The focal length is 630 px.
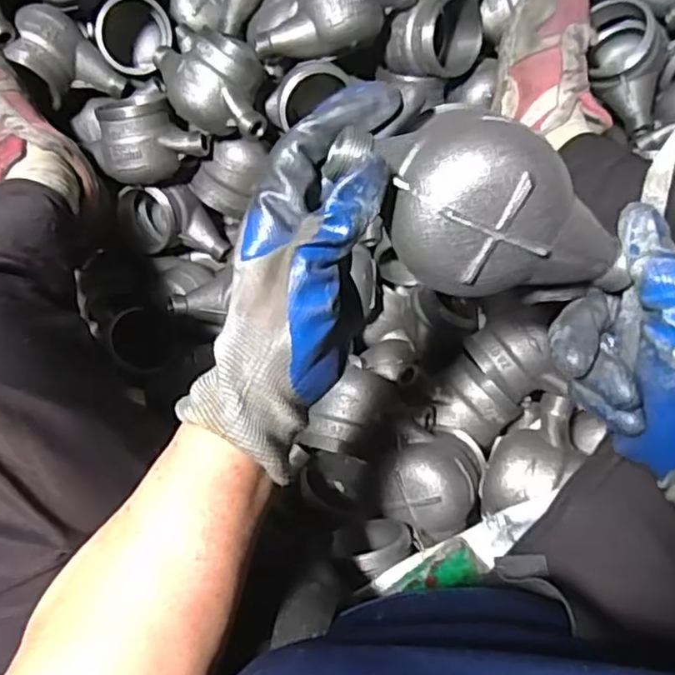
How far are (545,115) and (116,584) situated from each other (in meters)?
0.572

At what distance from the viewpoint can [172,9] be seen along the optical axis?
67.3 centimetres

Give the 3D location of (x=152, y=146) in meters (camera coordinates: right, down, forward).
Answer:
(-0.185, -0.191, 0.615)

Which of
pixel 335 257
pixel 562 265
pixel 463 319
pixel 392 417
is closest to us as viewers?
pixel 335 257

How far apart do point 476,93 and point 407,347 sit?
11.12 inches

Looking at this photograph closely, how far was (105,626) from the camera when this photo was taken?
26.8 centimetres

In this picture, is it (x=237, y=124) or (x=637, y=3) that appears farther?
(x=637, y=3)

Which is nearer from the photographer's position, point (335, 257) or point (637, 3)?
point (335, 257)

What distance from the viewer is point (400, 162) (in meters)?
0.297

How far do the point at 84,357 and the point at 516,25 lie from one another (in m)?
0.545

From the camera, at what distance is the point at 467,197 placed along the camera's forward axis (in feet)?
0.919

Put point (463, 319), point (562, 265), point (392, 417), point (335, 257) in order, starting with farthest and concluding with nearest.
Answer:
point (463, 319), point (392, 417), point (562, 265), point (335, 257)

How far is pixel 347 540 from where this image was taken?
0.536 metres

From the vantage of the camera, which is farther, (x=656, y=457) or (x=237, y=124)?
(x=237, y=124)

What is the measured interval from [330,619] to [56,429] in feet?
0.595

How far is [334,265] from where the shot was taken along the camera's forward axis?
0.282 meters

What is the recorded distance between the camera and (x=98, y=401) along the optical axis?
31.9 centimetres

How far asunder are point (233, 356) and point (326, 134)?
111 mm

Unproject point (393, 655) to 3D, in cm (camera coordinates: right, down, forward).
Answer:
(1.9, 11.7, 23.6)

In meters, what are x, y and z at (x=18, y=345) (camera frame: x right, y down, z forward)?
(-0.158, 0.004, 0.295)

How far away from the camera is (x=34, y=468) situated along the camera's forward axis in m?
0.283

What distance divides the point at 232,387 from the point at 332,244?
7.7 cm

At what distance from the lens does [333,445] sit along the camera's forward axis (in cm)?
58.3
